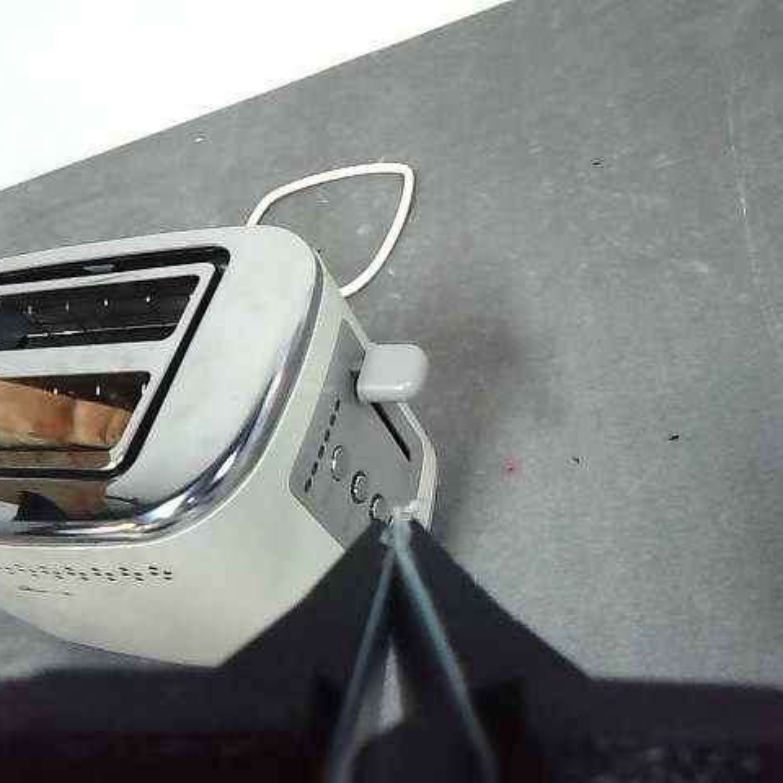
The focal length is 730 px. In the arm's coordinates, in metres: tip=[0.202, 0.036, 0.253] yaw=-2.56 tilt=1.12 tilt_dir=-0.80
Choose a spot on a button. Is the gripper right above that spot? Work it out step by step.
Button: pixel (359, 485)
Where the gripper would land: below the picture
Offset right in the picture ≈ -0.070 m
Offset up in the picture ≈ 0.108 m
Picture right, in the arm's axes = (cos(yaw), sin(yaw)) = (cos(-2.56), sin(-2.56)) = (-0.836, -0.549)
Picture up, in the arm's axes = (-sin(yaw), cos(yaw)) = (0.549, -0.836)
Move = offset right × picture right + offset up × picture up = -0.070 × (-0.836, -0.549) + 0.108 × (0.549, -0.836) = (0.118, -0.052) m
Target = tip + move = (0.202, 0.036) + (0.118, -0.052) = (0.320, -0.016) m
Length of the move = √(0.118² + (-0.052)²) = 0.129 m
Lined up (within 0.02 m)? 0.129 ≥ 0.02, so no
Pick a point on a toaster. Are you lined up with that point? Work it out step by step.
Toaster: pixel (273, 439)
Where the gripper would land: below the picture
Offset right in the picture ≈ -0.076 m
Offset up in the picture ≈ 0.090 m
Picture right, in the arm's axes = (cos(yaw), sin(yaw)) = (cos(-2.56), sin(-2.56)) = (-0.836, -0.549)
Picture up, in the arm's axes = (-sin(yaw), cos(yaw)) = (0.549, -0.836)
Move = offset right × picture right + offset up × picture up = -0.076 × (-0.836, -0.549) + 0.090 × (0.549, -0.836) = (0.113, -0.034) m
Target = tip + move = (0.202, 0.036) + (0.113, -0.034) = (0.315, 0.002) m
Length of the move = √(0.113² + (-0.034)²) = 0.118 m
Lined up (within 0.02 m)? 0.118 ≥ 0.02, so no
